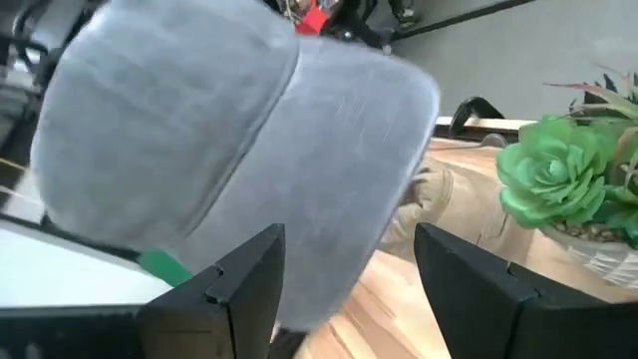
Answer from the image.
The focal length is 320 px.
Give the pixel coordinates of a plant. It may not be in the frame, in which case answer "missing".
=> (558, 171)
